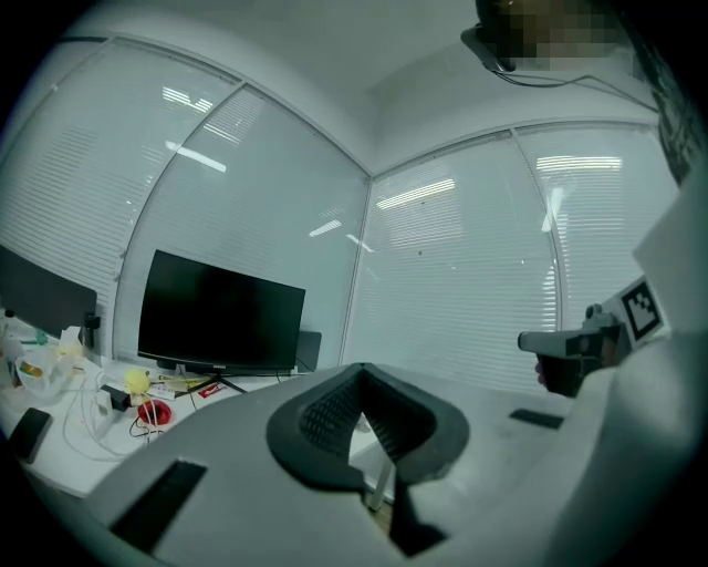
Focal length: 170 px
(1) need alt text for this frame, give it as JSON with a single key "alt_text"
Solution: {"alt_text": "Fisheye wrist-camera view of a cluttered white desk in the corner of a room with glass walls and closed blinds, with a person partly visible at the upper right."}
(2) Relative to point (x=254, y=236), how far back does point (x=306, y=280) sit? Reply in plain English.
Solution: Around 21.5 cm, I think.
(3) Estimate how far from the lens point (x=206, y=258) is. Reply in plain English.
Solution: Its depth is about 59.2 cm.
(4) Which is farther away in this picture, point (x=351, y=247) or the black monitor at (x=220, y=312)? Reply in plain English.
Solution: I think point (x=351, y=247).
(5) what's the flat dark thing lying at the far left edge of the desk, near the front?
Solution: It looks like a black smartphone lying on the desk.
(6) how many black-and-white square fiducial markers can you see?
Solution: just one
